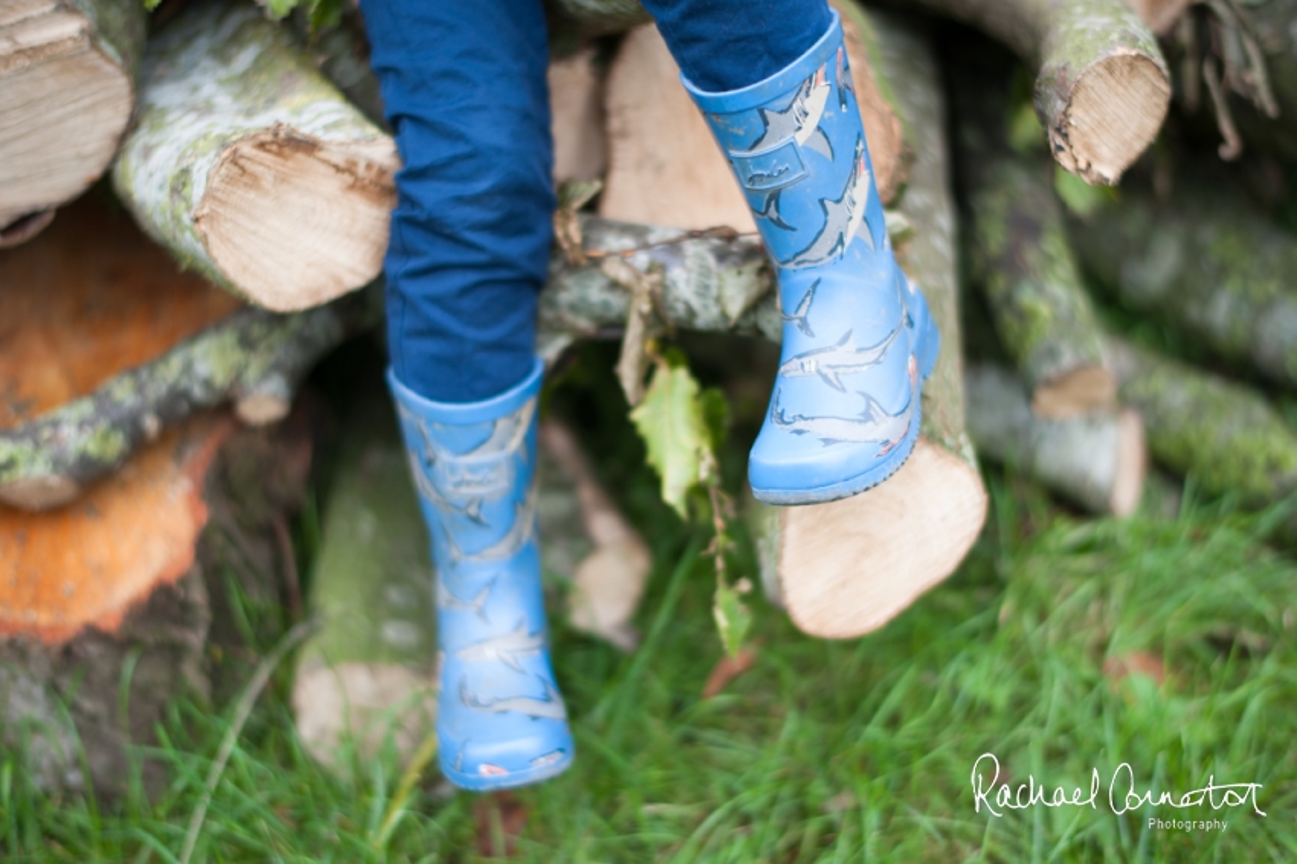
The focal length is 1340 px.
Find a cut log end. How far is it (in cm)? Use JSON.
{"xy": [878, 541], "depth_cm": 70.6}
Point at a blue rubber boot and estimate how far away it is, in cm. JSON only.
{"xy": [827, 283], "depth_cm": 66.9}
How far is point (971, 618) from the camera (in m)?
0.871
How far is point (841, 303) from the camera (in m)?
0.668
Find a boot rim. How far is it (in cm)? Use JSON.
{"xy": [774, 80], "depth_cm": 62.7}
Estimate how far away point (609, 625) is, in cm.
90.9
